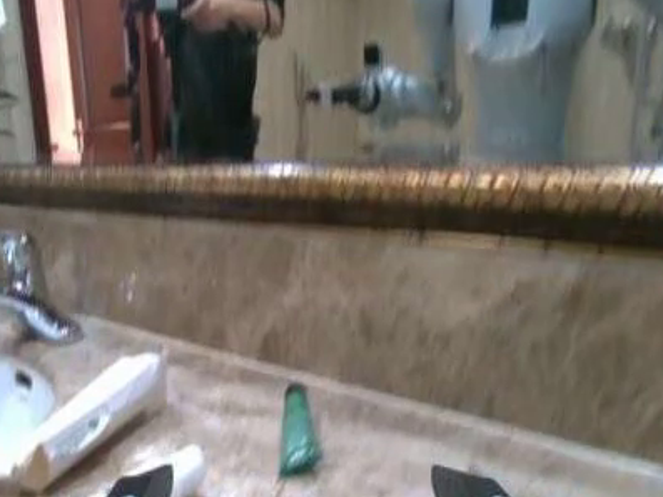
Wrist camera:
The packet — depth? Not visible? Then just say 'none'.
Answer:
about 0.449 m
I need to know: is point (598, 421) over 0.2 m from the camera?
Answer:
yes
